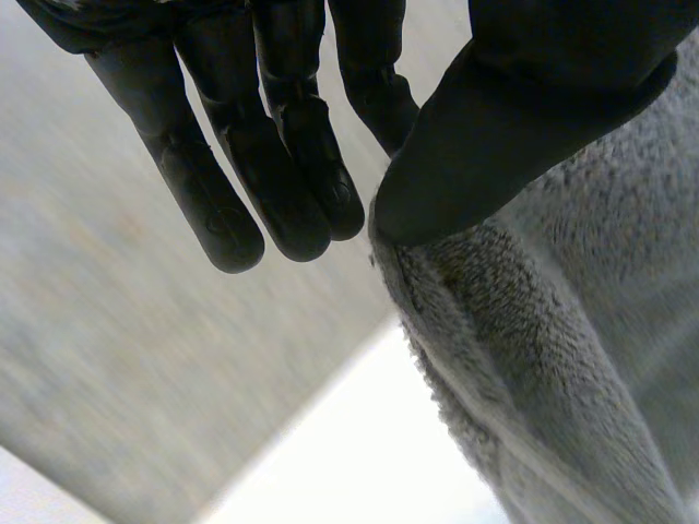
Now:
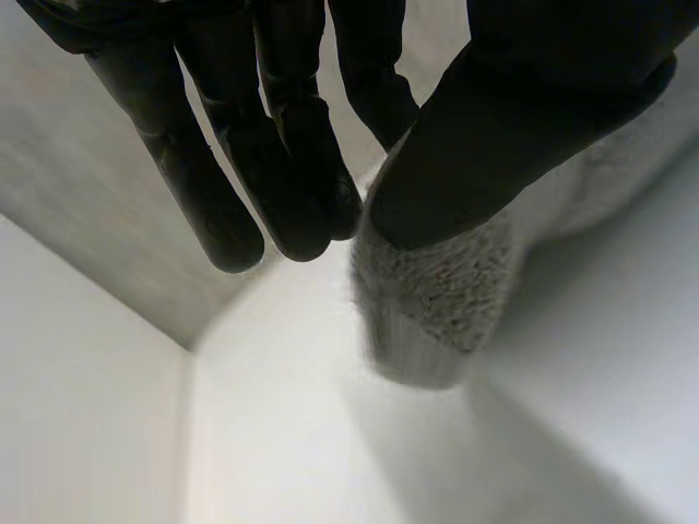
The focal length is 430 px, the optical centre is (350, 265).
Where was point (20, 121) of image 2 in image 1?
[16, 333]
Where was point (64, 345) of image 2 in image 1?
out of view
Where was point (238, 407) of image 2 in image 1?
out of view
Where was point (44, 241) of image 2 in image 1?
[21, 452]
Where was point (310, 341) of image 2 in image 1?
out of view
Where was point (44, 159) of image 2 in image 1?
[35, 368]
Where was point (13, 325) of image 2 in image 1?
out of view
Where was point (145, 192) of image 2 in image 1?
[136, 392]
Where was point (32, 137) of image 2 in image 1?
[26, 347]
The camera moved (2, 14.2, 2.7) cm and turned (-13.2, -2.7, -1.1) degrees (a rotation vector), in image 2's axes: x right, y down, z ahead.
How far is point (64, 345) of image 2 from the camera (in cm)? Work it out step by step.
Same point in image 1: out of view, so can't triangulate
Estimated depth ~ 49.8 cm
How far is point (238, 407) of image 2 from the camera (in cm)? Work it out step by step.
Same point in image 1: out of view, so can't triangulate
Estimated depth ~ 48.4 cm
